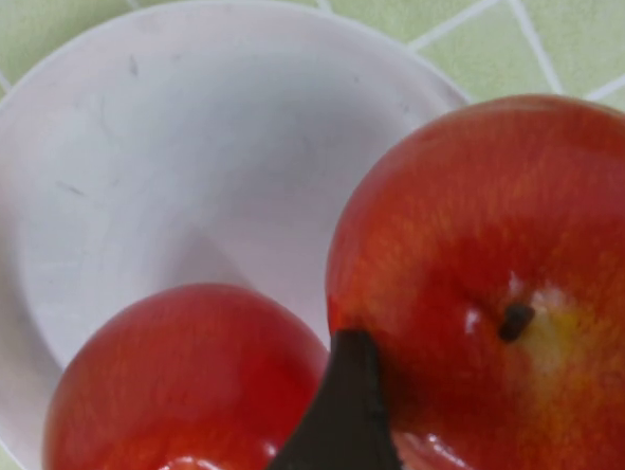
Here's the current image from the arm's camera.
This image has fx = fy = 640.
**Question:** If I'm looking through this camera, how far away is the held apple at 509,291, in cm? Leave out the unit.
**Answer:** 10.0

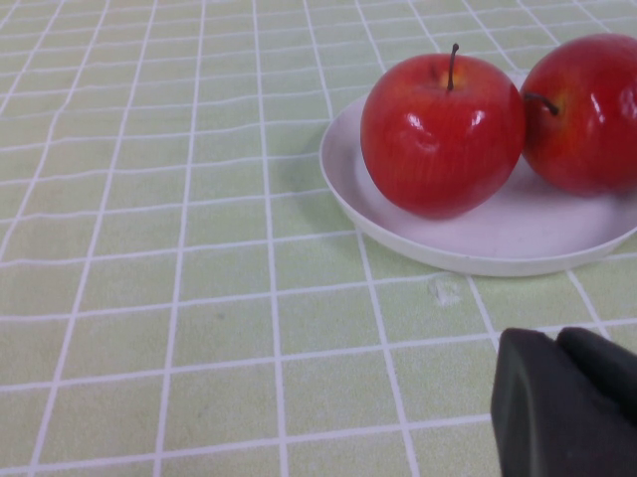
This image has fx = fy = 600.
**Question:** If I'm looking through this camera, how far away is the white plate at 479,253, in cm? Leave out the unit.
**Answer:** 30.1

